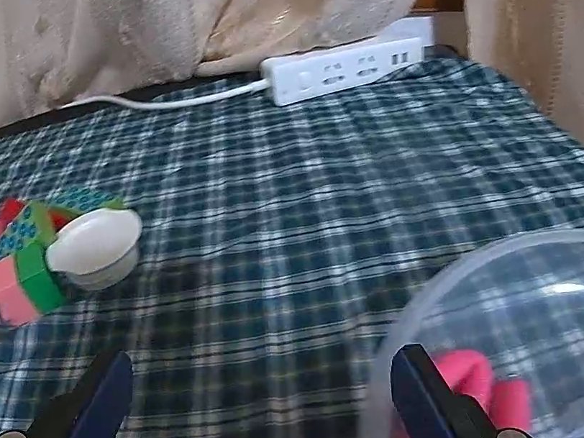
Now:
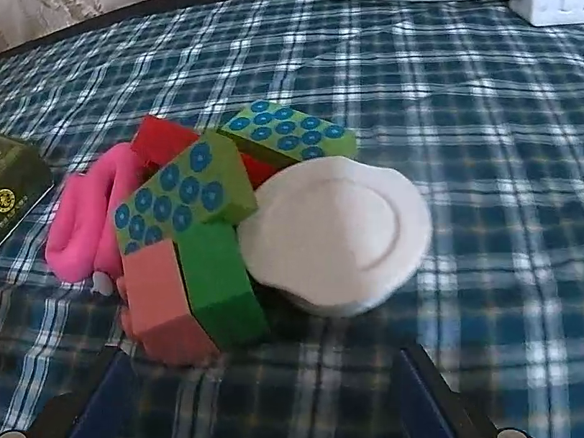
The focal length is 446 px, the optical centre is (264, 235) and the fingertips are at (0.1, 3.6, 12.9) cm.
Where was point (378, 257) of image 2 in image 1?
[111, 252]
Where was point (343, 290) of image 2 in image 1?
[88, 268]
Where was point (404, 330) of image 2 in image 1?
[129, 289]
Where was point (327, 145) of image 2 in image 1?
[102, 205]
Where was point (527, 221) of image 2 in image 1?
[216, 229]
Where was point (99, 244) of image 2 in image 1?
out of view
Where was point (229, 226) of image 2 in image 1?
[41, 247]
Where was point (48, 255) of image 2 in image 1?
out of view
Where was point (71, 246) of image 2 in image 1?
out of view
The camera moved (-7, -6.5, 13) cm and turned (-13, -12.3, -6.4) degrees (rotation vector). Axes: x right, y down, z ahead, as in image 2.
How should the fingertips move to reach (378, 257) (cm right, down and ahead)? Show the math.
Same point in image 1: (111, 252)
Lens distortion: too large to triangulate
Estimated depth ≈ 14.2 cm
Right of the camera = (x - centre x) * depth / focal length = (378 - 264) * 14.2 / 446 = 3.6 cm
Down from the camera = (y - centre y) * depth / focal length = (257 - 235) * 14.2 / 446 = 0.7 cm
Offset = (right, down, depth) - fingertips = (3.6, 0.7, 14.2) - (0.1, 3.6, 12.9) = (3.5, -2.9, 1.3) cm
Between the fingers? no
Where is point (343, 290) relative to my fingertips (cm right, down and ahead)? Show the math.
Same point in image 1: (88, 268)
Lens distortion: too large to triangulate
Estimated depth ≈ 13.7 cm
Right of the camera = (x - centre x) * depth / focal length = (343 - 264) * 13.7 / 446 = 2.4 cm
Down from the camera = (y - centre y) * depth / focal length = (290 - 235) * 13.7 / 446 = 1.7 cm
Offset = (right, down, depth) - fingertips = (2.4, 1.7, 13.7) - (0.1, 3.6, 12.9) = (2.3, -1.9, 0.8) cm
Between the fingers? maybe
